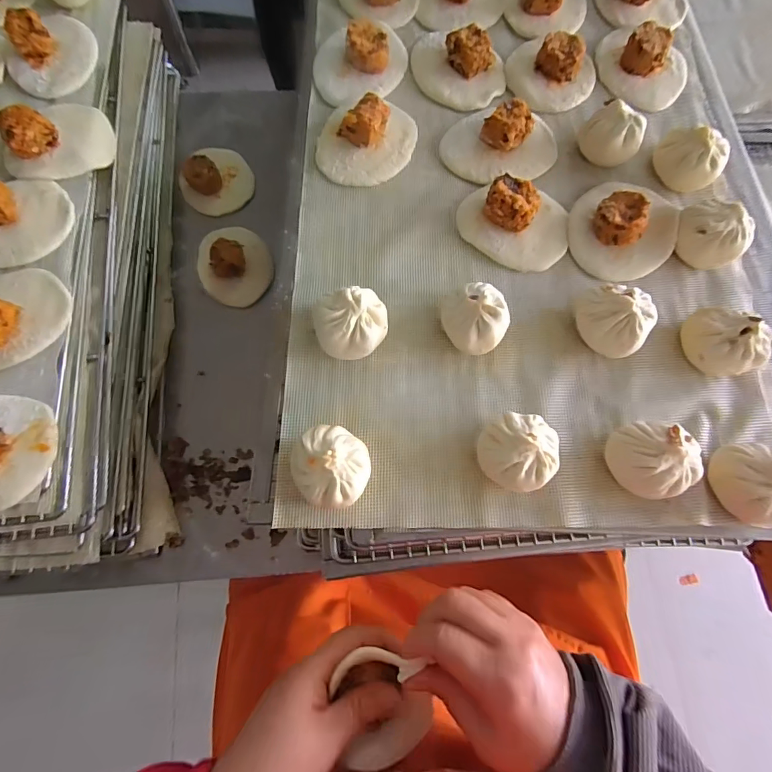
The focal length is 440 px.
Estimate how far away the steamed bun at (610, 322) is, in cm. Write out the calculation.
Endpoints: (572, 315), (657, 315)
Real size ≈ 6.5 cm
Size in pixels = 657 - 572 = 85 px
Distance = focal length * real size / size in pixels = 440 * 6.5 / 85 = 33.6 cm
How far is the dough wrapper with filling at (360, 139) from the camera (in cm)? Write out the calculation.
Endpoints: (317, 138), (418, 138)
Real size ≈ 9.0 cm
Size in pixels = 418 - 317 = 101 px
Distance = focal length * real size / size in pixels = 440 * 9.0 / 101 = 39.2 cm
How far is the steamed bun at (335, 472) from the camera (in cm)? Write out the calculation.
Endpoints: (330, 425), (330, 508)
Real size ≈ 5.7 cm
Size in pixels = 508 - 425 = 83 px
Distance = focal length * real size / size in pixels = 440 * 5.7 / 83 = 30.2 cm
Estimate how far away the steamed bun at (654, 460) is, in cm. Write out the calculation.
Endpoints: (604, 459), (702, 460)
Real size ≈ 6.8 cm
Size in pixels = sqrt((702 - 604)^2 + (460 - 459)^2) = 98 px
Distance = focal length * real size / size in pixels = 440 * 6.8 / 98 = 30.5 cm
